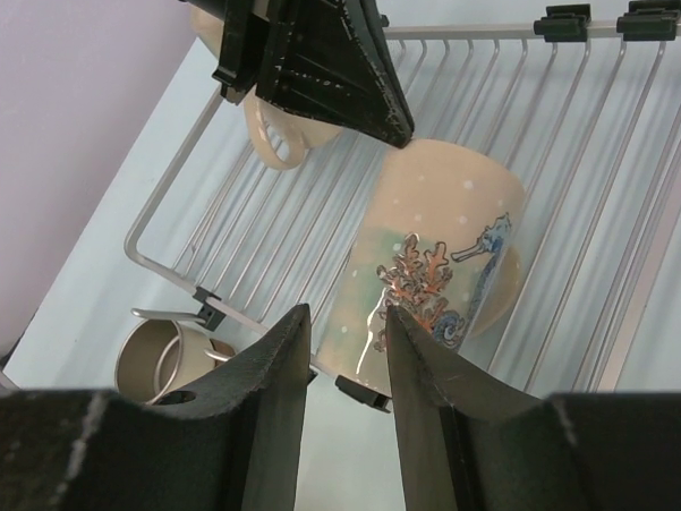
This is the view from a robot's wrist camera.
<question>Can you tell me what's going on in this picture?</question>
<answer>Black robotic grippers are near a decorated mug on a wire rack, with another cream-coloured piece behind it and a metal cup off to the side.</answer>
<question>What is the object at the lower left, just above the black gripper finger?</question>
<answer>A metal cup</answer>
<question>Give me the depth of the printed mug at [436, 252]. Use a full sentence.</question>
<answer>Along the camera's viewing axis, the printed mug at [436, 252] is 237 millimeters out.</answer>
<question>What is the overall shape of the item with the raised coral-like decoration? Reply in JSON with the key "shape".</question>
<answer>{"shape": "cylindrical"}</answer>
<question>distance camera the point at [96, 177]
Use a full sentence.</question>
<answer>Along the camera's viewing axis, the point at [96, 177] is 746 millimeters out.</answer>
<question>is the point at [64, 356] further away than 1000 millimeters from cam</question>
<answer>no</answer>
